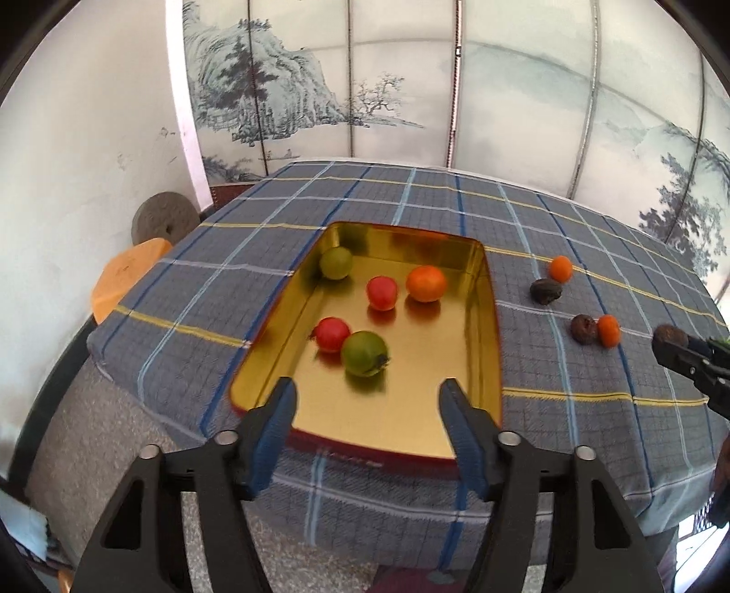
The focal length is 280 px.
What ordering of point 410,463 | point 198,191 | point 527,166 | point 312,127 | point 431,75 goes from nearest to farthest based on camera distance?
point 410,463, point 431,75, point 527,166, point 312,127, point 198,191

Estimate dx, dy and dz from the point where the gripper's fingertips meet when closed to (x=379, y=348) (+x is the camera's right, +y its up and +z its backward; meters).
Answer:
(0.011, 0.004, -0.081)

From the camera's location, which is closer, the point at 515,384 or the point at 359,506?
the point at 359,506

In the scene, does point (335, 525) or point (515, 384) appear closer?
point (335, 525)

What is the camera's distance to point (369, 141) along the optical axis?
41.79 inches

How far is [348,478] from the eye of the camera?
6.74 inches

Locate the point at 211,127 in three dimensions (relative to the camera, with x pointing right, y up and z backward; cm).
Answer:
(-88.3, 102.8, -117.0)

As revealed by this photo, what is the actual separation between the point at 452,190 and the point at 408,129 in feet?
1.999

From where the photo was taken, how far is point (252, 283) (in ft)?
1.034

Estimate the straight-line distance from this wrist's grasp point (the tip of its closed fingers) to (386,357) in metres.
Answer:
0.083

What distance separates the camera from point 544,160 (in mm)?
758

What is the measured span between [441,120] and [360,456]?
1049mm

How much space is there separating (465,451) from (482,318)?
188 mm

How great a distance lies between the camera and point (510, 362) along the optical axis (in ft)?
0.766

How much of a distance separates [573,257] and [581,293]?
0.097 meters

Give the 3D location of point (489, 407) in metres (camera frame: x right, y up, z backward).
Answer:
(0.087, -0.070, -0.177)

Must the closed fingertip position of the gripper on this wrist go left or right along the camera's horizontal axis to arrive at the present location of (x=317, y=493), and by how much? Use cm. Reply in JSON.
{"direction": "left", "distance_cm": 3.5}

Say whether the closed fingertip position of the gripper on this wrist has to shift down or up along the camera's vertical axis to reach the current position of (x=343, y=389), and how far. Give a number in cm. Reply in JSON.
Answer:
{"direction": "down", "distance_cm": 3.1}

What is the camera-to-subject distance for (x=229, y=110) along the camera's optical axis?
1.081m

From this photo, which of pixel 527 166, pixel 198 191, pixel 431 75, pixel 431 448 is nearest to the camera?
pixel 431 448

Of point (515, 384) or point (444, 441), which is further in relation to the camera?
point (515, 384)

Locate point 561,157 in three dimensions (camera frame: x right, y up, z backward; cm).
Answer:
(70.5, 54.3, -71.9)

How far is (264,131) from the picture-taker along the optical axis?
3.801 feet

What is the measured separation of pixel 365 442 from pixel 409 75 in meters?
1.121

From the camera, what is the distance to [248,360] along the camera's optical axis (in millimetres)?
184

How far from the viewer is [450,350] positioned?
0.247m

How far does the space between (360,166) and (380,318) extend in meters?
0.497
